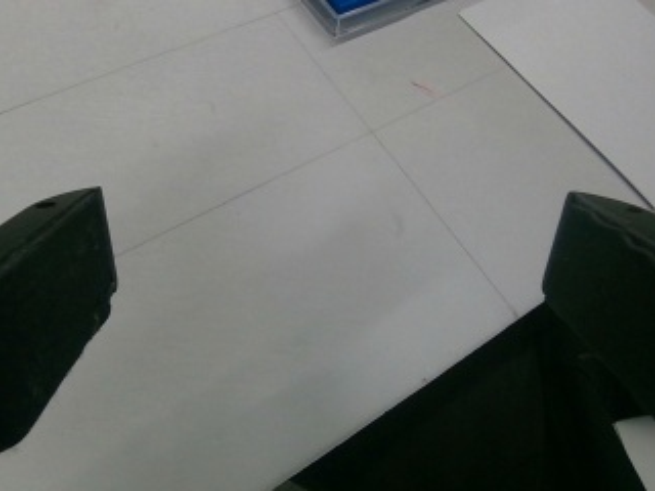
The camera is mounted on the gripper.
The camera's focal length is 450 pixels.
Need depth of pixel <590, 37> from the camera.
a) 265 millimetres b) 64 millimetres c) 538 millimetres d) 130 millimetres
a
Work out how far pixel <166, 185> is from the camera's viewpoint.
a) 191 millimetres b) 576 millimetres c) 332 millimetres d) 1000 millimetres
a
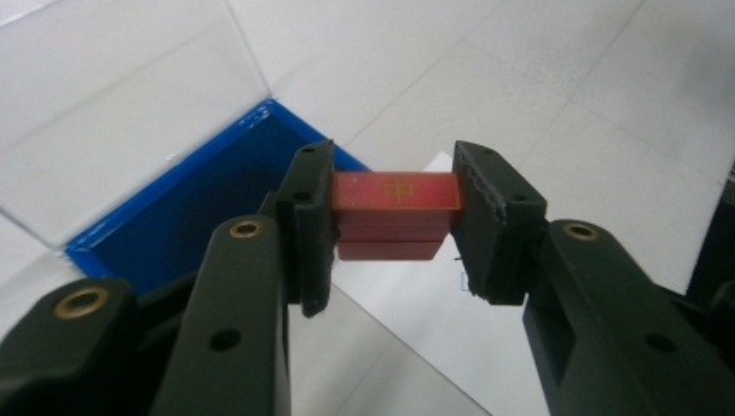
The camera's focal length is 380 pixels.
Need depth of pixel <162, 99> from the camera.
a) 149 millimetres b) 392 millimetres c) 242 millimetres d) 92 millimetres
c
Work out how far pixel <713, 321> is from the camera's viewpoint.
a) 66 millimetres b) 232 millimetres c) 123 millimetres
a
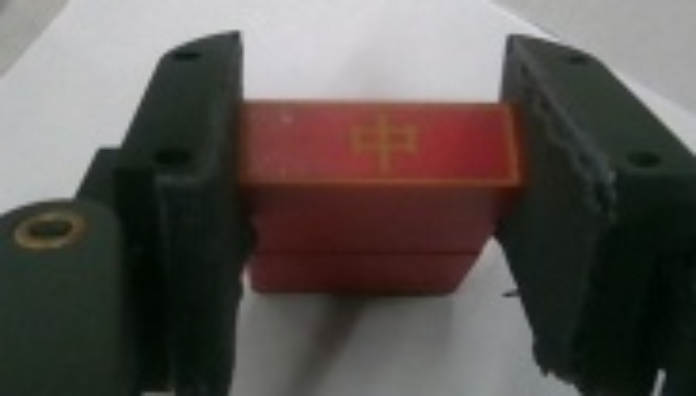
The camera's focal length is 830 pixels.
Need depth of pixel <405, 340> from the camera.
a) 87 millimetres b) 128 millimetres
b
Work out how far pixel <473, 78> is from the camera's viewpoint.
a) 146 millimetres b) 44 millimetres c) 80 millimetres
a
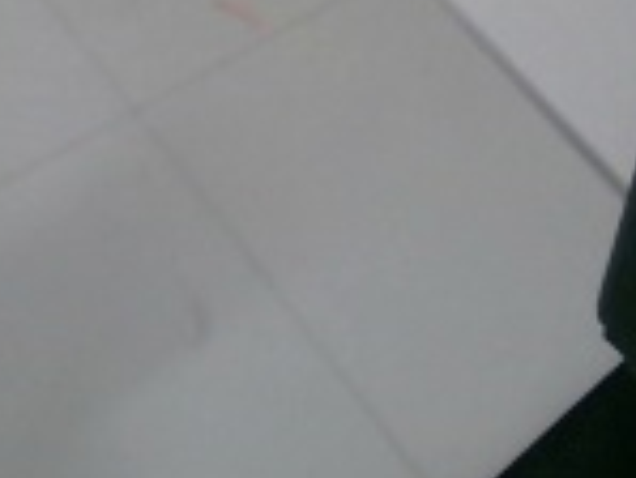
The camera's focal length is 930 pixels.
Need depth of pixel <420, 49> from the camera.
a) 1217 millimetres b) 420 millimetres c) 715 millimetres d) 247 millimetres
d
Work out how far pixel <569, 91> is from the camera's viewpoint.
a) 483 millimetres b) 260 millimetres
b
